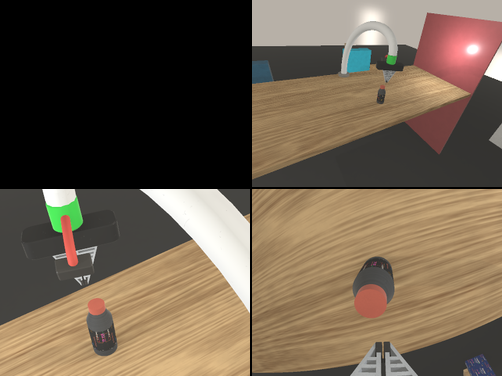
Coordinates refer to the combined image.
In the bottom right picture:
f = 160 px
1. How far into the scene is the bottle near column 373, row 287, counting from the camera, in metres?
Roughly 0.141 m.
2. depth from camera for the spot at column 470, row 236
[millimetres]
I'd estimate 220 mm.
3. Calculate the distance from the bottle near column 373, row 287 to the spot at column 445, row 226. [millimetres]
Around 163 mm, point to point.
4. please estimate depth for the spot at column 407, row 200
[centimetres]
Looks like 21.0 cm.
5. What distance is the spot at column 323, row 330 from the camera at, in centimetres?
Roughly 29.7 cm.
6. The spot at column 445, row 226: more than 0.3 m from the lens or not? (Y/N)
N
